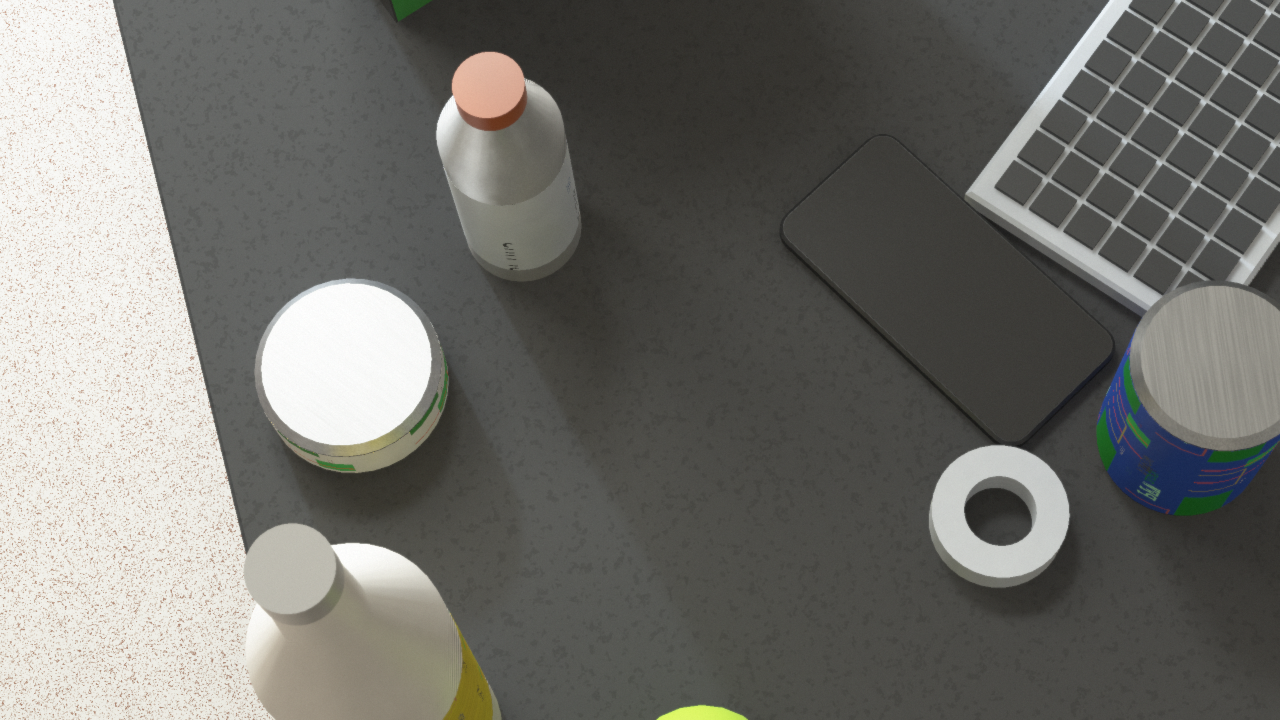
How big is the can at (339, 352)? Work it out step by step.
Real size ≈ 8.9 cm
Opposite edges: (308, 289), (395, 462)
Size in pixels = √((395 - 308)² + (462 - 289)²) = 194 px
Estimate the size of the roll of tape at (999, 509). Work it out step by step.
Real size ≈ 6.3 cm
Opposite edges: (999, 446), (999, 586)
Size in pixels = 586 - 446 = 140 px
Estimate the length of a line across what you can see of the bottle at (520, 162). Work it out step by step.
Real size ≈ 5.3 cm
Opposite edges: (449, 183), (567, 149)
Size in pixels = √((567 - 449)² + (183 - 149)²) = 123 px
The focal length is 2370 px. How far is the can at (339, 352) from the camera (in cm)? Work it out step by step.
Distance from the camera = focal length × real size / size in pixels = 2370 × 8.9 / 194 = 108.7 cm
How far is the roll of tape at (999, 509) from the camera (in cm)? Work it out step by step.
Distance from the camera = focal length × real size / size in pixels = 2370 × 6.3 / 140 = 106.7 cm
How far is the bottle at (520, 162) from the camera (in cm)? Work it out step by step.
Distance from the camera = focal length × real size / size in pixels = 2370 × 5.3 / 123 = 102.1 cm
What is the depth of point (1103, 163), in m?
1.102
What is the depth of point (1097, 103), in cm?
111.2
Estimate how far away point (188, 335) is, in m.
1.870
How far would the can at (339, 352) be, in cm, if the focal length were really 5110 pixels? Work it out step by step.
Distance from the camera = focal length × real size / size in pixels = 5110 × 8.9 / 194 = 234.4 cm
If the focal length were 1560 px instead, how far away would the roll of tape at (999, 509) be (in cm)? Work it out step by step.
Distance from the camera = focal length × real size / size in pixels = 1560 × 6.3 / 140 = 70.2 cm
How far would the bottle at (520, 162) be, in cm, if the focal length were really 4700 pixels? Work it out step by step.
Distance from the camera = focal length × real size / size in pixels = 4700 × 5.3 / 123 = 202.5 cm
